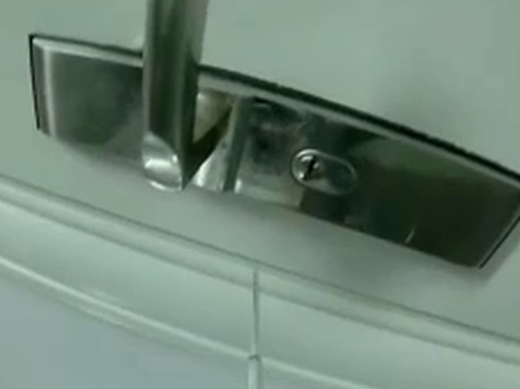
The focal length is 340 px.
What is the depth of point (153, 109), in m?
0.135
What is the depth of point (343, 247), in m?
0.237
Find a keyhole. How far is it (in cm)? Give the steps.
Pixel: (311, 169)
Opposite edges: (293, 163), (355, 183)
Span in the image = √((355 - 293)² + (183 - 163)²) = 65 px
Physical span ≈ 3.8 cm
Distance from the camera = focal length · physical span / span in the image = 340 · 3.8 / 65 = 19.9 cm
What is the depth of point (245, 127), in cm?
19.0
